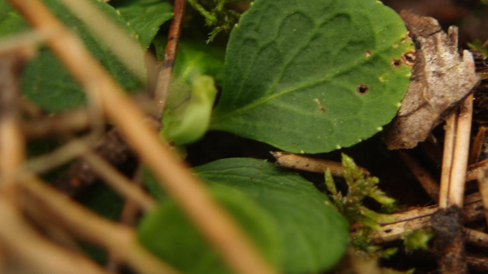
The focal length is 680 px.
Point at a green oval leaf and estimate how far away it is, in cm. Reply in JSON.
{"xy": [314, 67], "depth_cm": 8.6}
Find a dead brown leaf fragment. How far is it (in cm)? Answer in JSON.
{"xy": [429, 81], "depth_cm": 8.5}
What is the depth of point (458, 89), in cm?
8.4
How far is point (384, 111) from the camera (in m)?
0.082
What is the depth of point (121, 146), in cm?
7.4
